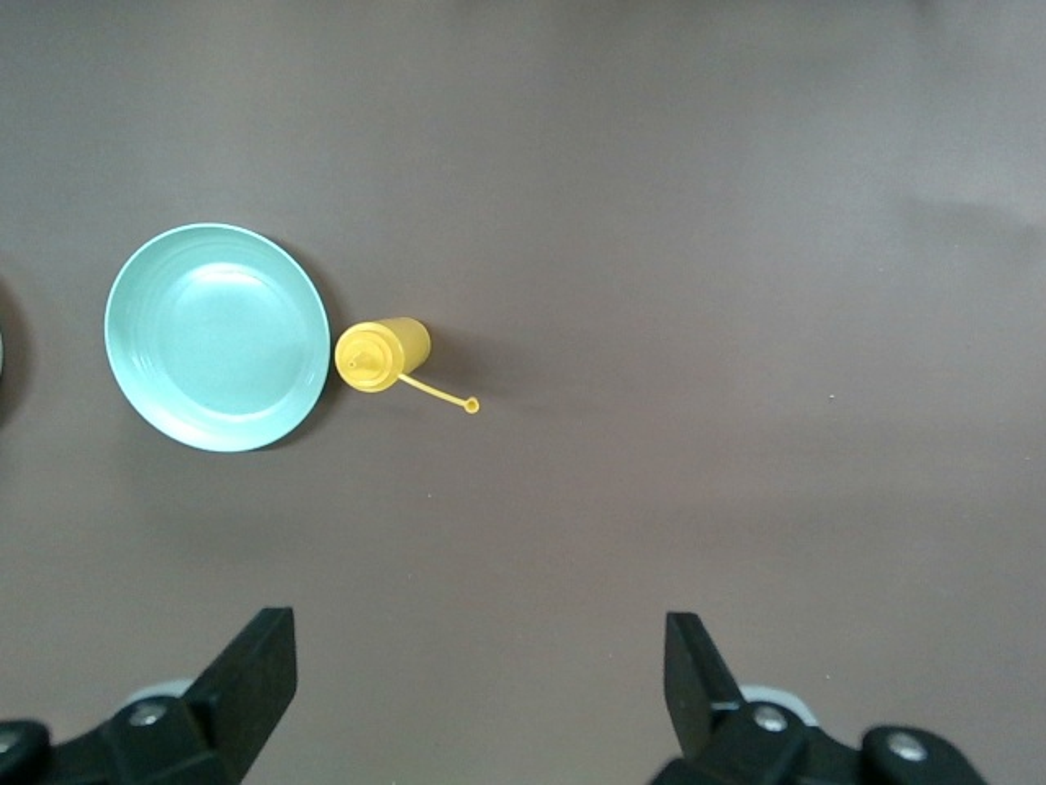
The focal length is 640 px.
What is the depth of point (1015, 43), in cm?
51.8
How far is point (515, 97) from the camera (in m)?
0.532
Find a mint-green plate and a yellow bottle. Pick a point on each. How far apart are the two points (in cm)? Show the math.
Mint-green plate: pixel (216, 318), depth ≈ 56.3 cm
Yellow bottle: pixel (379, 352), depth ≈ 41.9 cm
Offset in the image plane ≈ 18.5 cm
Depth offset = 56.3 − 41.9 = 14.4 cm
Distance = √(offset in the image plane² + depth offset²) = √(18.5² + 14.4²) = 23.4 cm
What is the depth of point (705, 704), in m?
0.114
